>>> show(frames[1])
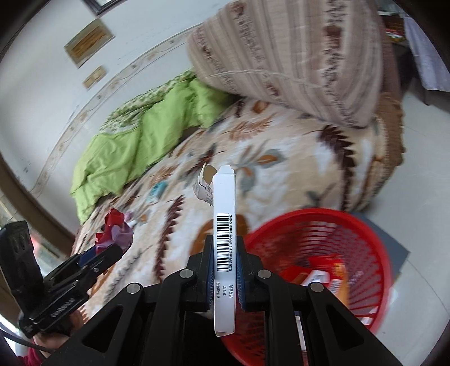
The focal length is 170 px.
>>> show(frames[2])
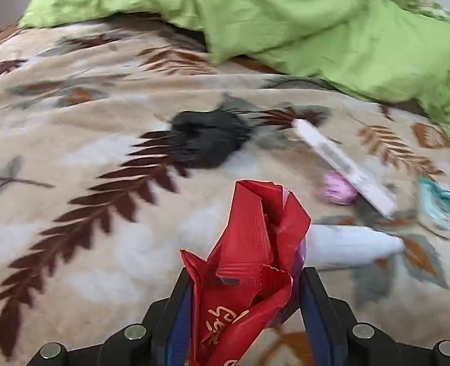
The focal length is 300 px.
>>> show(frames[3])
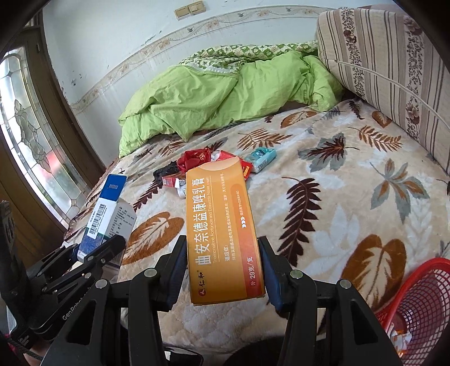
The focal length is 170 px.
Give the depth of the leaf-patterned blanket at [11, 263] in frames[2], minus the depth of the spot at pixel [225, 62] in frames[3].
-45.5 cm.

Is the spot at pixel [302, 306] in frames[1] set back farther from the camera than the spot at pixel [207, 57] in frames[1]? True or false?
False.

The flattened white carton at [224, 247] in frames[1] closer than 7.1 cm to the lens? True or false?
False.

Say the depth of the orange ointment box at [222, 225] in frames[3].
11.0 cm.

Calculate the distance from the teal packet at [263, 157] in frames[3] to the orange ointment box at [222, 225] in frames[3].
27.8 cm.

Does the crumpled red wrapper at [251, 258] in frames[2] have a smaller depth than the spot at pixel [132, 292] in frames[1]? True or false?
False.

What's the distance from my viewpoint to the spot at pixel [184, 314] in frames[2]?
9.2 cm.

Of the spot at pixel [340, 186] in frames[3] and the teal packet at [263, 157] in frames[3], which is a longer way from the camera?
The teal packet at [263, 157] in frames[3].

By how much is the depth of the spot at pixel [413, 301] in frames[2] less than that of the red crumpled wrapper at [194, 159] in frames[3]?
19.4 cm.

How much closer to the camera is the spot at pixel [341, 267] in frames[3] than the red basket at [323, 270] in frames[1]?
4.5 cm.

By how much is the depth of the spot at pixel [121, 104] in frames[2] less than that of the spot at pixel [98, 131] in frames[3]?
71.7 cm.

